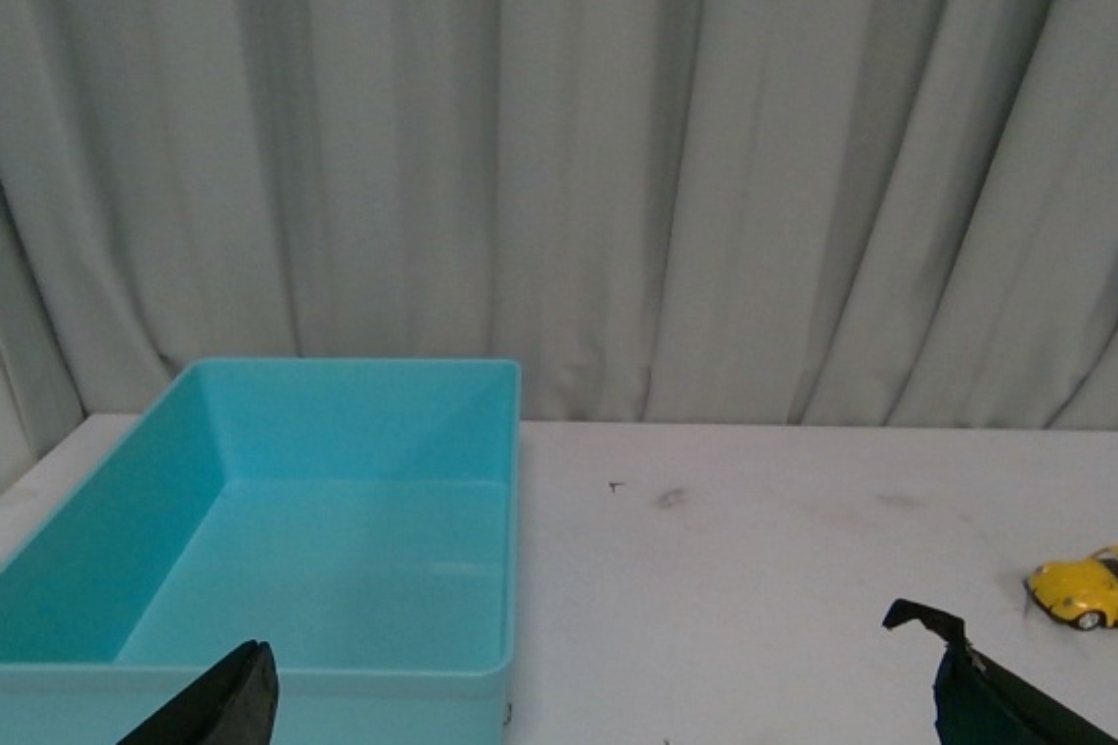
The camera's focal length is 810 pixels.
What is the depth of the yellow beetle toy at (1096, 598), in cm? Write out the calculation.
Physical span ≈ 4.4 cm
Edge pixels: (1094, 552), (1098, 625)
Apparent span = sqrt((1098 - 1094)^2 + (625 - 552)^2) = 73 px
Distance = focal length * physical span / apparent span = 810 * 4.4 / 73 = 48.8 cm
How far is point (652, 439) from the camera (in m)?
0.709
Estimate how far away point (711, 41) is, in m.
0.518
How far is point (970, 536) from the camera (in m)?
0.580
